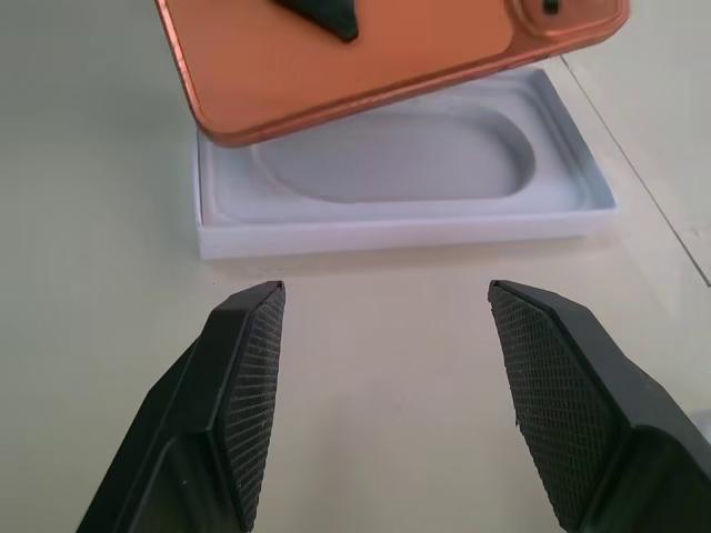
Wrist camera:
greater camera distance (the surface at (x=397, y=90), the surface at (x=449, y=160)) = the surface at (x=449, y=160)
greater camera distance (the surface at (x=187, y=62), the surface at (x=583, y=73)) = the surface at (x=583, y=73)
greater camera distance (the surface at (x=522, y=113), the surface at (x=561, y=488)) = the surface at (x=522, y=113)
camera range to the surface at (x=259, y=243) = 6.7 inches
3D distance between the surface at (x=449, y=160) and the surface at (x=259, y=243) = 4.3 inches
